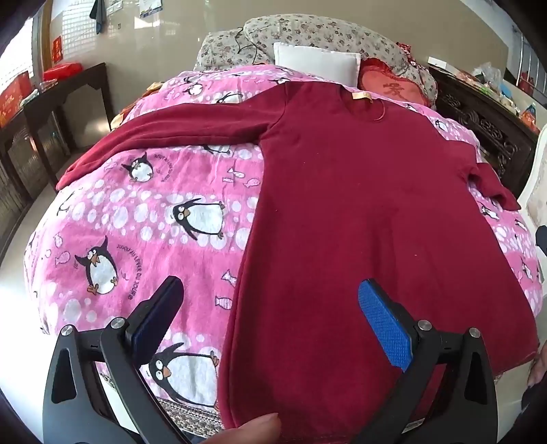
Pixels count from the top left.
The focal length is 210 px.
**Question:** Estimate the distance that separates the point at (363, 202) and the pink penguin blanket at (143, 211). Measure in meters.
**Answer:** 0.230 metres

**Question:** Estimate the distance that separates the point at (162, 211) and the point at (383, 365). Measure in meters.
**Answer:** 0.232 metres

**Question:** Estimate the distance that separates the point at (311, 374) and the point at (382, 366). Measure in meters.
**Answer:** 0.053 metres

